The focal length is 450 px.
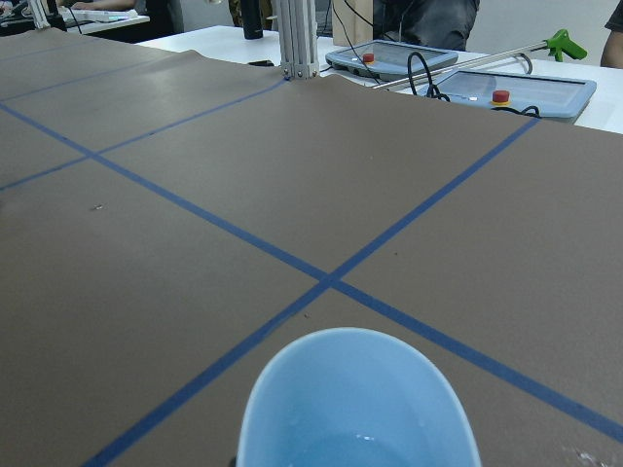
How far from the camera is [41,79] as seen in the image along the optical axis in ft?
3.066

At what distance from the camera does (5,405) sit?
10.34 inches

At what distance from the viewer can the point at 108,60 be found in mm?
1029

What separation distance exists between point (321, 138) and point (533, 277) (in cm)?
31.8

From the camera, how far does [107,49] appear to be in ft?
3.780

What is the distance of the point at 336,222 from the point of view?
400 millimetres

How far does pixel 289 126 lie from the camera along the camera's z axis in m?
0.603

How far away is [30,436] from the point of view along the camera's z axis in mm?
244

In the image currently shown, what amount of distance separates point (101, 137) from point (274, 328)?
0.461 meters

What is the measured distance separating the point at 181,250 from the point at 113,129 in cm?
35.4

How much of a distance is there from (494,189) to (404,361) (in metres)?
0.308

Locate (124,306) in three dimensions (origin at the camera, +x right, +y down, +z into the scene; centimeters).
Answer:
(-13.7, 5.5, 32.7)

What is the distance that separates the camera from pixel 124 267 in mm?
368

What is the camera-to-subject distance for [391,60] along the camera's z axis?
1.135m

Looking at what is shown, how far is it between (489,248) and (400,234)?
70mm

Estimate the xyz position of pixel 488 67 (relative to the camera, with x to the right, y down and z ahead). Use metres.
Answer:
(0.428, -0.399, 1.088)

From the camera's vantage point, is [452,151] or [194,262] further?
[452,151]

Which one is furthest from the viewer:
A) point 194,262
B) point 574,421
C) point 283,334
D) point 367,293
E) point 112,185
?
point 112,185

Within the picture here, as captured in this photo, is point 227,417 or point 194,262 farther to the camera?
point 194,262

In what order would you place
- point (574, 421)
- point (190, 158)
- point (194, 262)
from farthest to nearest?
point (190, 158) → point (194, 262) → point (574, 421)

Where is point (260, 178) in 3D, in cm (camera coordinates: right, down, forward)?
(-5.5, -5.7, 48.1)

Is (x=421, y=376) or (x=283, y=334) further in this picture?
(x=283, y=334)

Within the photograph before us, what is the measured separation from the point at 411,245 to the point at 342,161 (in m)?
0.173
